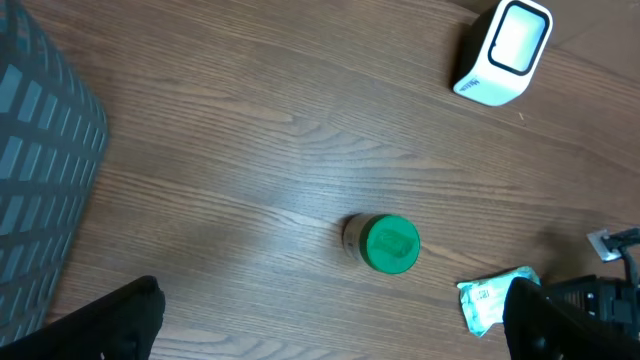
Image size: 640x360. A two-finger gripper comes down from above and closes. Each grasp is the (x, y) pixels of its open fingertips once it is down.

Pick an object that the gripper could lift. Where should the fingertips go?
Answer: [[375, 278], [389, 206]]

